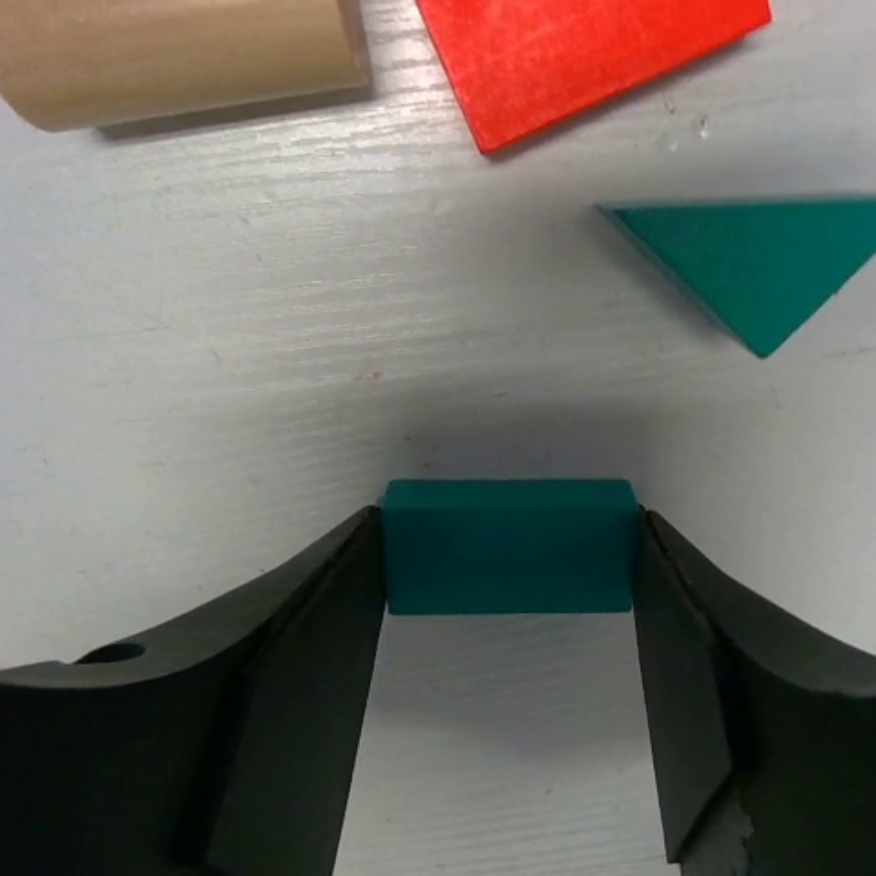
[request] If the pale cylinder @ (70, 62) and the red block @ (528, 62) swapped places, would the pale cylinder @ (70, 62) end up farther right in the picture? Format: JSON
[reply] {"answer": "yes"}
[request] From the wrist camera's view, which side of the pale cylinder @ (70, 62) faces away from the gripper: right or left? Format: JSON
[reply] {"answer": "left"}
